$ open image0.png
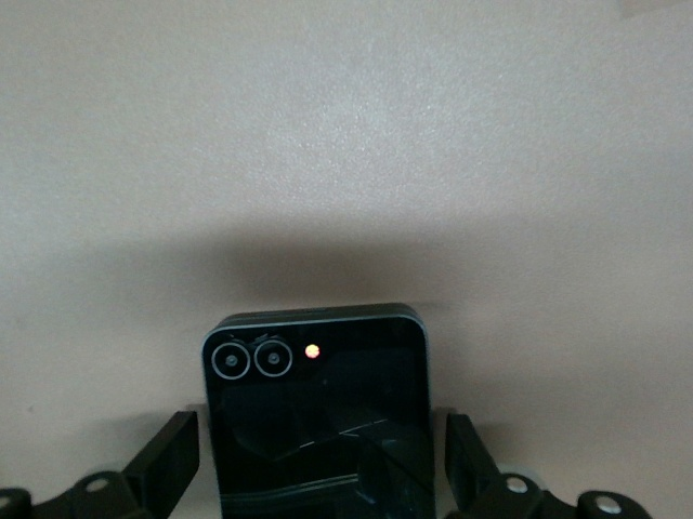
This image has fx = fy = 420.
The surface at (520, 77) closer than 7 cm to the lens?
no
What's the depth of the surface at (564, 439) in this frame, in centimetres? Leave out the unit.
14.7
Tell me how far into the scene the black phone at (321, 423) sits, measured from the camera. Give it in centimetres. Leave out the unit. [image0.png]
13.1
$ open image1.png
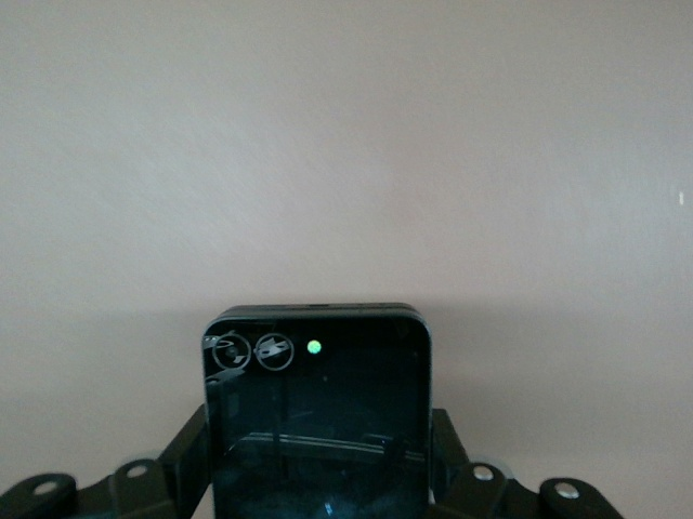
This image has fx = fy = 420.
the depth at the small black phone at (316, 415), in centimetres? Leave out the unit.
12.9
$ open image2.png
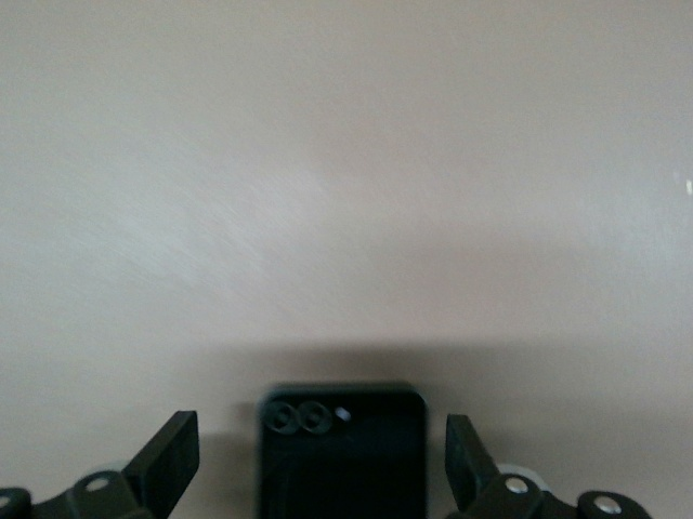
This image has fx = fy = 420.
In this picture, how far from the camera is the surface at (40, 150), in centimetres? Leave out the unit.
18.9
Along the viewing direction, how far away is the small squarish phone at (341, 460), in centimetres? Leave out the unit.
17.5
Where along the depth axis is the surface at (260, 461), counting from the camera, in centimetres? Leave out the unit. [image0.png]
13.2
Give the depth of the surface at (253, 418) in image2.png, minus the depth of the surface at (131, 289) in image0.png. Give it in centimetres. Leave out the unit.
4.8
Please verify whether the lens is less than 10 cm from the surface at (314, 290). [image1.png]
no
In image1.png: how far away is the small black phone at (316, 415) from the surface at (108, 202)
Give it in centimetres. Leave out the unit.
17.2
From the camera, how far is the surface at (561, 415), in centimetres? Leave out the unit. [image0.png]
14.6
